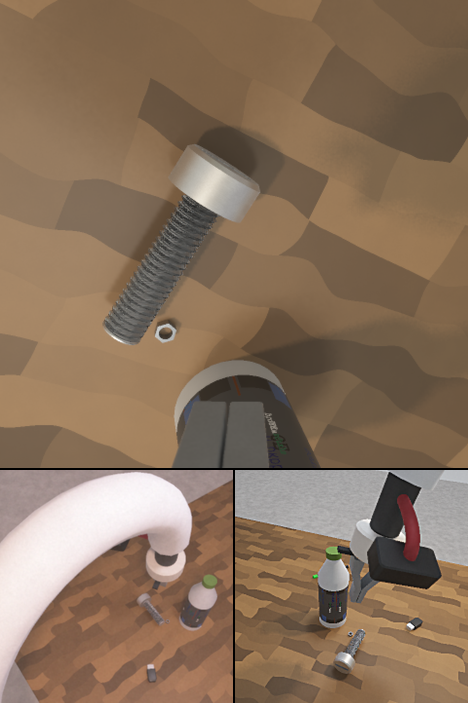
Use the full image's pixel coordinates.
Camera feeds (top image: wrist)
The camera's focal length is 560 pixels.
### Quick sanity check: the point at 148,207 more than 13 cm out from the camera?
Yep

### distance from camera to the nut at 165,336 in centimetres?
28.9 cm

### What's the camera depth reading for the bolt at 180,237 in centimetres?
25.0 cm

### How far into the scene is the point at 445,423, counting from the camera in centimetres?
34.8 cm

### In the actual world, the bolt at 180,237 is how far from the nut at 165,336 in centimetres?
6.5 cm

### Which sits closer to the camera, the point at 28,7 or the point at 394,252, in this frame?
The point at 28,7

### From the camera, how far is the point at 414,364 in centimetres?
32.9 cm

